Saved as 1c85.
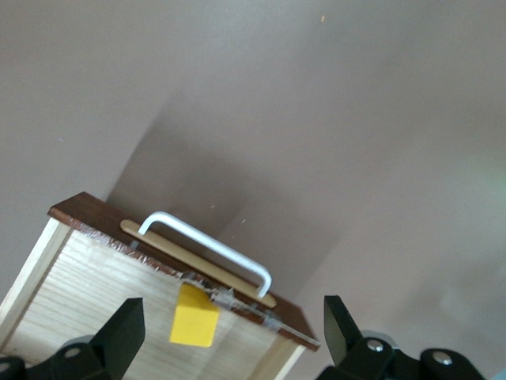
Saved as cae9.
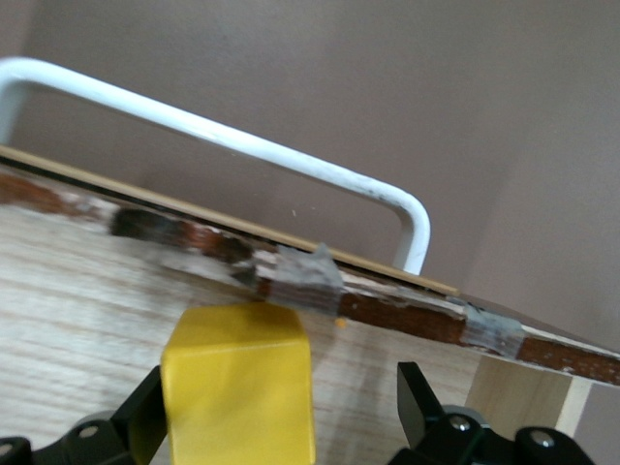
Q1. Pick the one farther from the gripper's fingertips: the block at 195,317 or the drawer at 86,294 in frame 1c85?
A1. the drawer

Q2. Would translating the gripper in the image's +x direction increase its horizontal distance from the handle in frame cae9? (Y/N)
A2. Y

